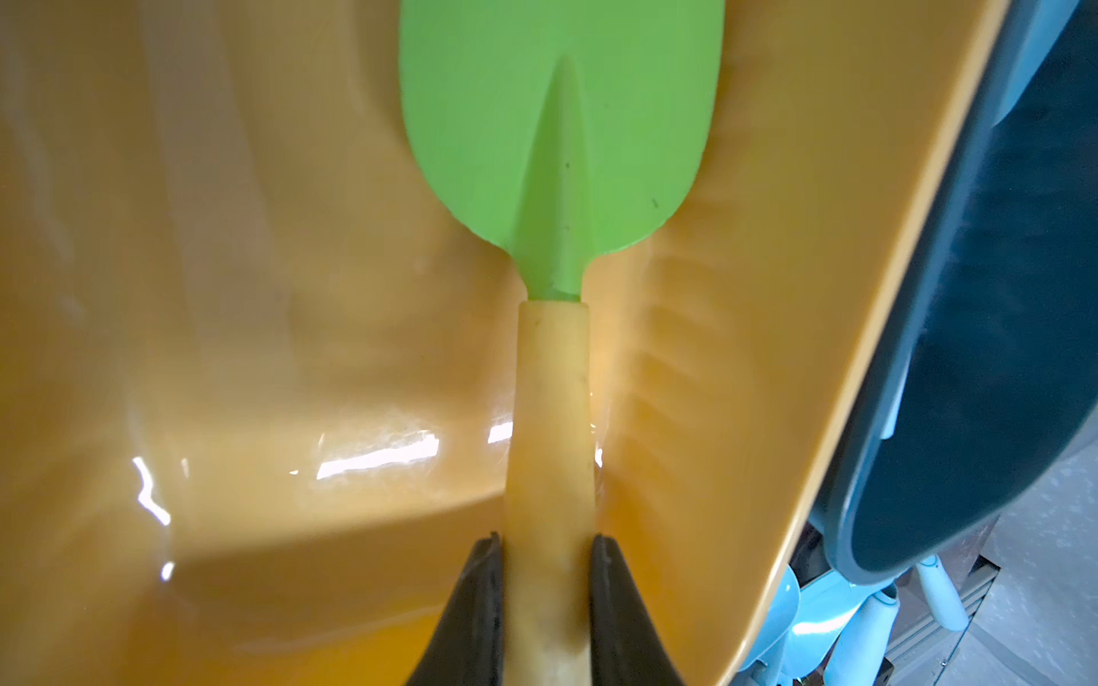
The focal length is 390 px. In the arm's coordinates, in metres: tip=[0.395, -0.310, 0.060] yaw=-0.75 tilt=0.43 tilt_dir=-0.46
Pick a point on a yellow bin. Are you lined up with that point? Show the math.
Yellow bin: pixel (257, 315)
Going straight down, the gripper lands at: (547, 558)
Error right in the picture ≈ -0.056 m
Error up in the picture ≈ 0.054 m
Picture right, in the arm's axes = (cos(yaw), sin(yaw)) = (cos(-0.75), sin(-0.75)) = (0.732, -0.682)
Picture up, in the arm's axes = (-sin(yaw), cos(yaw)) = (0.682, 0.732)
Move = error right × picture right + error up × picture up = -0.056 × (0.732, -0.682) + 0.054 × (0.682, 0.732) = (-0.004, 0.078) m
Goal = tip + move = (0.395, -0.310) + (-0.004, 0.078) = (0.391, -0.232) m
Distance to move = √((-0.004)² + 0.078²) = 0.078 m
Lined up (within 0.02 m)? 0.078 ≥ 0.02, so no
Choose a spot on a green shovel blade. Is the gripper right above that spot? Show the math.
Green shovel blade: pixel (558, 96)
Going straight down, the gripper lands at: (547, 558)
Error right in the picture ≈ 0.011 m
Error up in the picture ≈ 0.098 m
Picture right, in the arm's axes = (cos(yaw), sin(yaw)) = (cos(-0.75), sin(-0.75)) = (0.732, -0.682)
Picture up, in the arm's axes = (-sin(yaw), cos(yaw)) = (0.682, 0.732)
Move = error right × picture right + error up × picture up = 0.011 × (0.732, -0.682) + 0.098 × (0.682, 0.732) = (0.075, 0.064) m
Goal = tip + move = (0.395, -0.310) + (0.075, 0.064) = (0.470, -0.246) m
Distance to move = √(0.075² + 0.064²) = 0.099 m
Lined up (within 0.02 m)? 0.099 ≥ 0.02, so no
